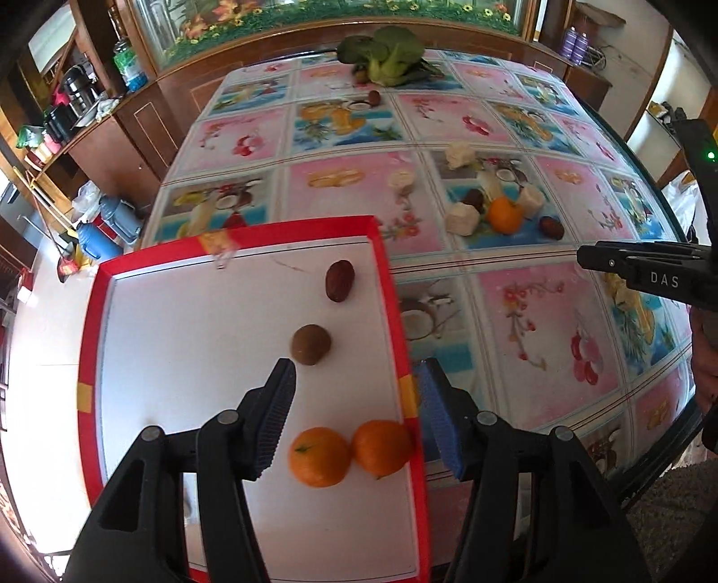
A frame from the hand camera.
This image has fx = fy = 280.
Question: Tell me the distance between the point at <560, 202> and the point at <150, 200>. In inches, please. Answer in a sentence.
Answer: The actual distance between the point at <560, 202> and the point at <150, 200> is close to 68.5 inches.

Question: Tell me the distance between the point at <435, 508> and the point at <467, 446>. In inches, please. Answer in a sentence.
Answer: The actual distance between the point at <435, 508> and the point at <467, 446> is close to 4.6 inches.

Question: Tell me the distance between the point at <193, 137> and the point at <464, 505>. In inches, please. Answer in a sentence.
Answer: The actual distance between the point at <193, 137> and the point at <464, 505> is close to 19.5 inches.

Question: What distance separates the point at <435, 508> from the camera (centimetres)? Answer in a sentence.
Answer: The estimated depth of the point at <435, 508> from the camera is 13.4 centimetres.

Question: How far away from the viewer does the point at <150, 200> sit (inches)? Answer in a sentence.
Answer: From the lens, the point at <150, 200> is about 46.3 inches away.

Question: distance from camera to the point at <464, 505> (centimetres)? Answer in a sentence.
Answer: In camera coordinates, the point at <464, 505> has a depth of 13.3 centimetres.

